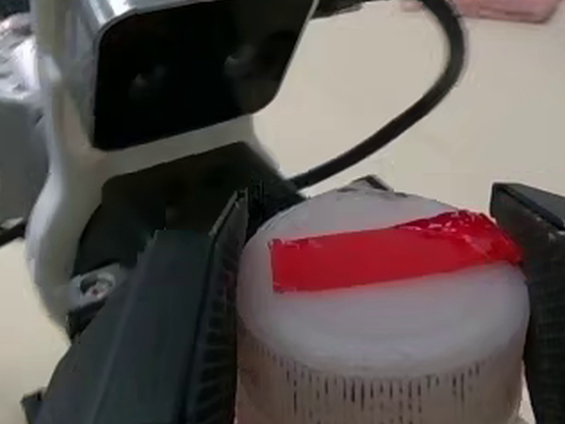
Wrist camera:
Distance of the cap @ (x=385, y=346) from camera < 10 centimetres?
Yes
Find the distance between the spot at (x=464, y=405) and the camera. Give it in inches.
~3.1 inches
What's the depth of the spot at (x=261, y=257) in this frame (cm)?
~9.0 centimetres
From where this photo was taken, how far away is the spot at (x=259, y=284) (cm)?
~8.7 centimetres
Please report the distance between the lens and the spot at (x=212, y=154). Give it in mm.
~166 millimetres
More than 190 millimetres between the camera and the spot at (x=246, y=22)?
No
